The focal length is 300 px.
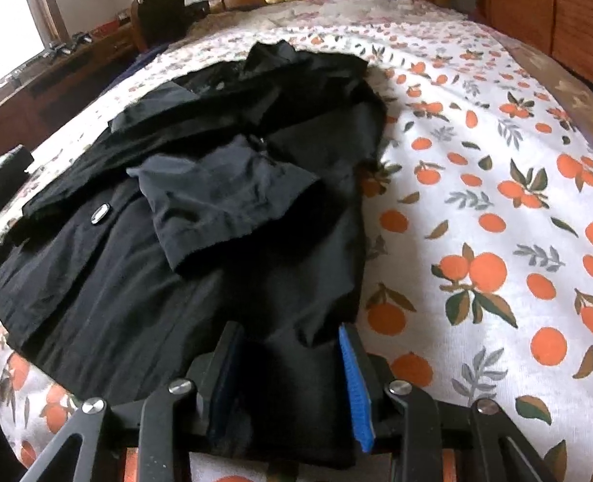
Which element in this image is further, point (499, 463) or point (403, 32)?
point (403, 32)

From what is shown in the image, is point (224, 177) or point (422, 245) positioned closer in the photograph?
point (422, 245)

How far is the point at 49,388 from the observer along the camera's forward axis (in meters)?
0.123

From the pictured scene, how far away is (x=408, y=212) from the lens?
20.7 cm

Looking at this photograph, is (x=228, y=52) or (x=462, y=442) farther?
(x=228, y=52)

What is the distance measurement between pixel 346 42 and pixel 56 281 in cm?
69.7

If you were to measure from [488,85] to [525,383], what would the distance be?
385 millimetres

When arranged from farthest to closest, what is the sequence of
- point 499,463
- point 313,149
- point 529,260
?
point 313,149
point 529,260
point 499,463

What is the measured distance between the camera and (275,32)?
32.19 inches

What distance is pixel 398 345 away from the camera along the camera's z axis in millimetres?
138

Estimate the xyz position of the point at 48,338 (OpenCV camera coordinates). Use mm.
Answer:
(-177, 67, 147)

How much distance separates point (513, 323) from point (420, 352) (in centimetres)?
5.6

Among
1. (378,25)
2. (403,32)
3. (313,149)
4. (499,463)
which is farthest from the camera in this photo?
(378,25)

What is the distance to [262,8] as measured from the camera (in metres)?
1.201

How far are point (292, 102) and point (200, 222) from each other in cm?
20.4

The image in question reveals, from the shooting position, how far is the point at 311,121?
301 mm

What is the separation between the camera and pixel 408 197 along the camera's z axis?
0.716 feet

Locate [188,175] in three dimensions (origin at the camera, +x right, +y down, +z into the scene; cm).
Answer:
(-8.5, -5.3, 21.9)

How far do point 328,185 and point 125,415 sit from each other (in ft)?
0.623

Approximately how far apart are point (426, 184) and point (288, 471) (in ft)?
0.725

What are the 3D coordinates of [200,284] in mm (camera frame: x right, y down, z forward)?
(-52, 23, 153)

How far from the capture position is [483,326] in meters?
0.129

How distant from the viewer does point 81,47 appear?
109.2cm
